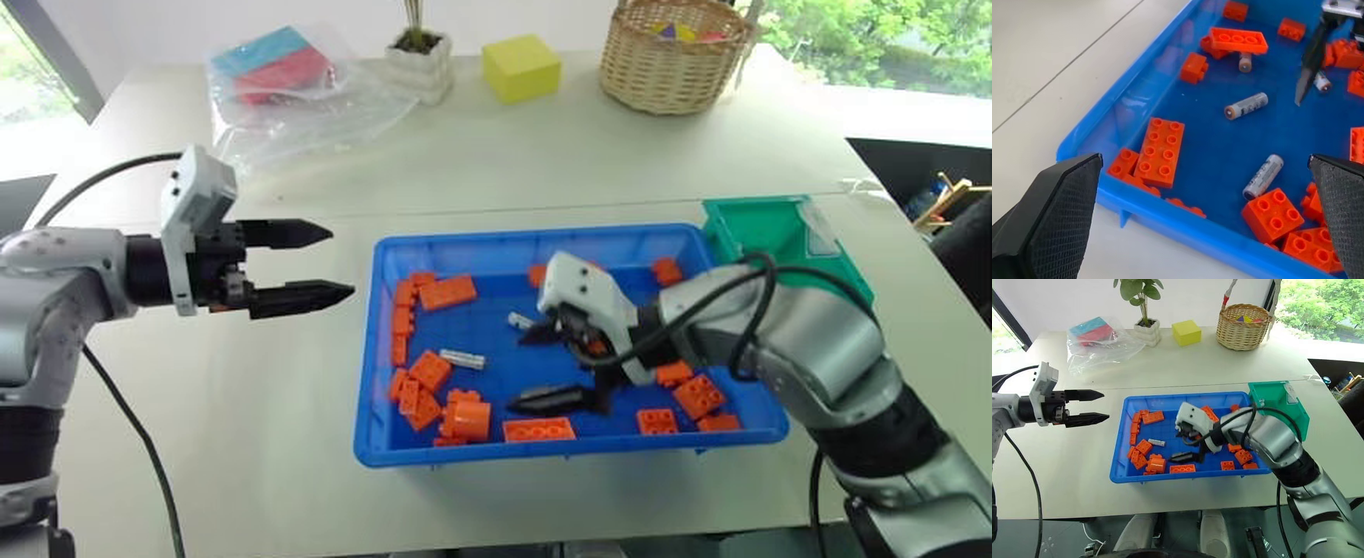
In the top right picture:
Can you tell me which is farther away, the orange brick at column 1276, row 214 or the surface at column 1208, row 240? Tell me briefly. the orange brick at column 1276, row 214
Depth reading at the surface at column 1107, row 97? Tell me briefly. 20.4 cm.
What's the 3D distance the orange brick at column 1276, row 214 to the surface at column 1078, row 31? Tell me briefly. ~28.7 cm
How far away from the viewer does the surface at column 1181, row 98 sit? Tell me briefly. Around 28.8 cm.
